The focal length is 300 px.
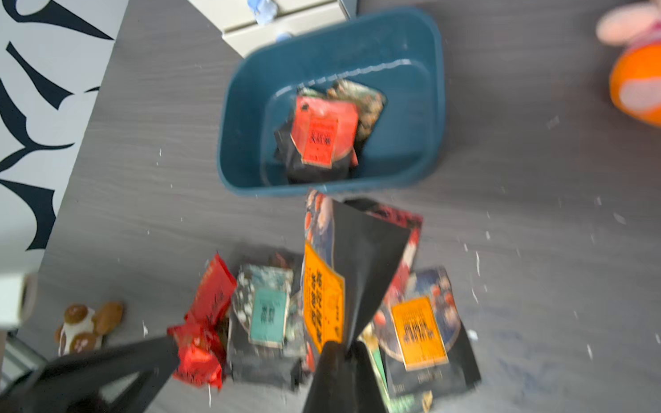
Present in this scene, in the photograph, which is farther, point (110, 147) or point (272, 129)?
point (110, 147)

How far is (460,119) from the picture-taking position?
0.937 ft

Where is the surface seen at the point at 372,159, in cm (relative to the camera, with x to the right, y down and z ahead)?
(4.6, -4.9, 31.9)

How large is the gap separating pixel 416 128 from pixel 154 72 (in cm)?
50.8

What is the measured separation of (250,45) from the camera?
40.5cm

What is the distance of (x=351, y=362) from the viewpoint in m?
0.085

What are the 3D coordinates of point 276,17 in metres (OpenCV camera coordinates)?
(-0.064, -0.212, 0.351)

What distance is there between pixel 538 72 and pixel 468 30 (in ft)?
0.276

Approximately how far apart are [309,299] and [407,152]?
0.740ft

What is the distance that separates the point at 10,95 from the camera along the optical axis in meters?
0.565

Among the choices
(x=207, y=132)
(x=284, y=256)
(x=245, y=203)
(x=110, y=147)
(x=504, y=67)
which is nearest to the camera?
(x=504, y=67)

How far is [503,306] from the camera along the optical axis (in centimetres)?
24.6

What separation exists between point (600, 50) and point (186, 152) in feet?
1.688

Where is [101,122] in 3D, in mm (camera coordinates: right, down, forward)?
(-443, -156, 609)

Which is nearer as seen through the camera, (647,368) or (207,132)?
(647,368)

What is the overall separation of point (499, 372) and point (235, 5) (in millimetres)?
438

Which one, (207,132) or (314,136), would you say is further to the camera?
(207,132)

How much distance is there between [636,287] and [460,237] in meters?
0.126

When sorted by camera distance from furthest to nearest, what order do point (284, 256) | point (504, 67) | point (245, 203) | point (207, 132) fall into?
point (207, 132)
point (245, 203)
point (284, 256)
point (504, 67)

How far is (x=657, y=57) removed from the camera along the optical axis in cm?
18.2

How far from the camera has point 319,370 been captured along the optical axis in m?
0.083

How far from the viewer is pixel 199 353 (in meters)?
0.344

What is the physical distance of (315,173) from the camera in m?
0.323
